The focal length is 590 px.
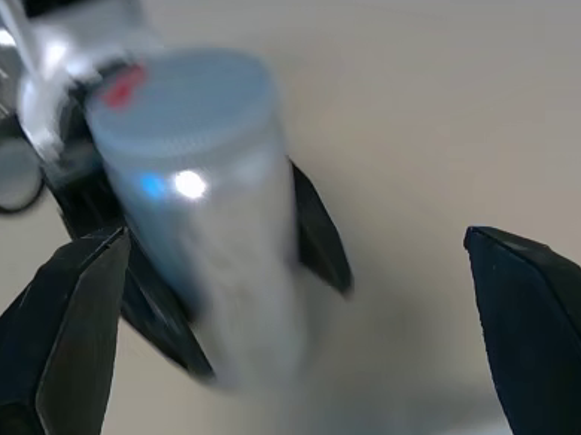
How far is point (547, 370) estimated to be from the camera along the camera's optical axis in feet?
0.30

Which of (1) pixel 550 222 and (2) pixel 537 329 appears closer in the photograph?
(2) pixel 537 329

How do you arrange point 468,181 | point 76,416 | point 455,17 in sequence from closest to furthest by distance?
1. point 76,416
2. point 468,181
3. point 455,17

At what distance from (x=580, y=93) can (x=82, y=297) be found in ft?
1.38

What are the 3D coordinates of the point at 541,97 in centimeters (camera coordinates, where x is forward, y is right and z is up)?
(42.8, 17.8, 8.5)

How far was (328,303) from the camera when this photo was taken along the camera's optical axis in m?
0.32

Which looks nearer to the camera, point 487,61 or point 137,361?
point 137,361

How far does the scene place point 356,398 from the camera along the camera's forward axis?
0.912 ft

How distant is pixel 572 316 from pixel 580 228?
0.904 feet

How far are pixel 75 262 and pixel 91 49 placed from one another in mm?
151

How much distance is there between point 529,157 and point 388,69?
145 mm

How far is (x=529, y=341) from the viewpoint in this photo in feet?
0.33

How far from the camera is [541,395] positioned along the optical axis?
9.5 centimetres

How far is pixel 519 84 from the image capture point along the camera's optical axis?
44.1cm

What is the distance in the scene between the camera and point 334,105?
17.68 inches

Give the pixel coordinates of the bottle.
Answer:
[209, 206]

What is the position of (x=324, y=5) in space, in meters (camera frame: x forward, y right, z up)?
(0.570, 0.032, 0.206)

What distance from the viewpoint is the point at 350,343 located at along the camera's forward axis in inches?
11.77
